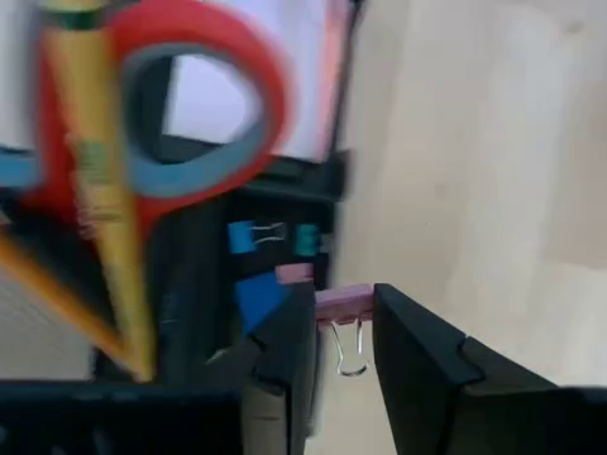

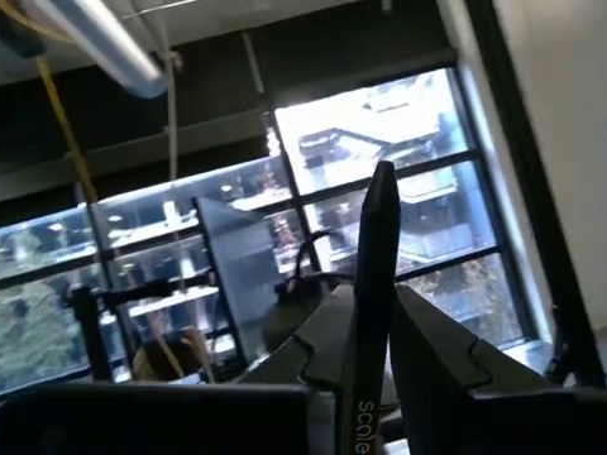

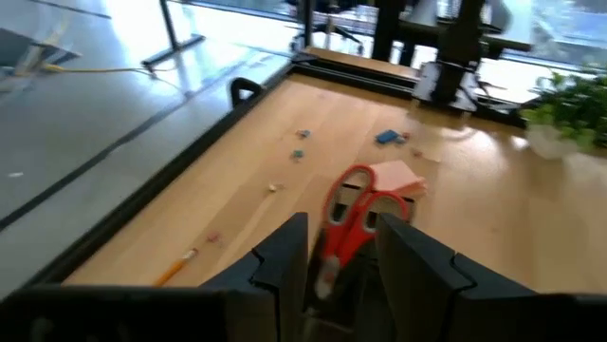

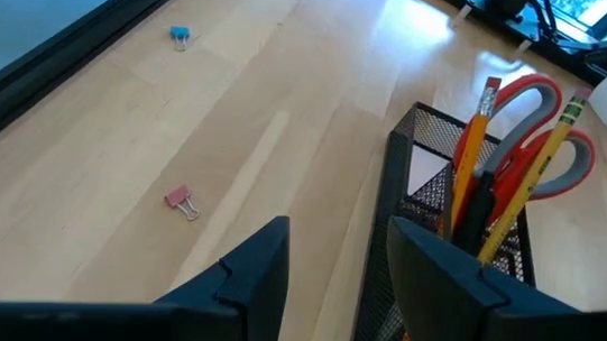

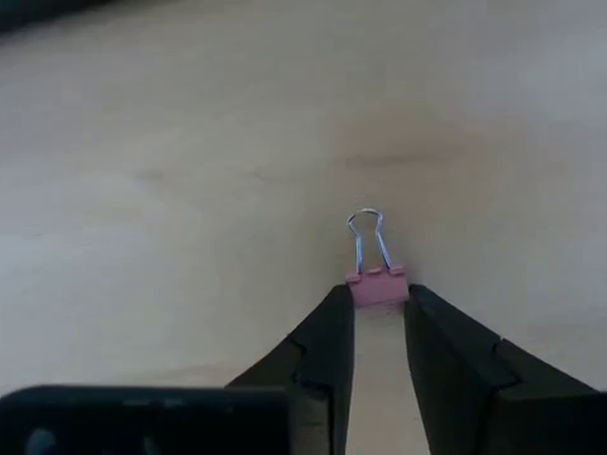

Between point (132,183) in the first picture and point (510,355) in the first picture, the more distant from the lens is point (510,355) in the first picture.
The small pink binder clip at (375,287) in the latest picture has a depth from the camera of 104 mm.
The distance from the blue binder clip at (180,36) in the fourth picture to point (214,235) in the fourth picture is 195 mm.
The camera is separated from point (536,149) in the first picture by 218 mm.
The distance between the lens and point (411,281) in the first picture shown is 215 mm.
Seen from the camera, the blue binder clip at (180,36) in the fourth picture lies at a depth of 331 mm.
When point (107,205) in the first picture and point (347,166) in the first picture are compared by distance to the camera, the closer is point (107,205) in the first picture.
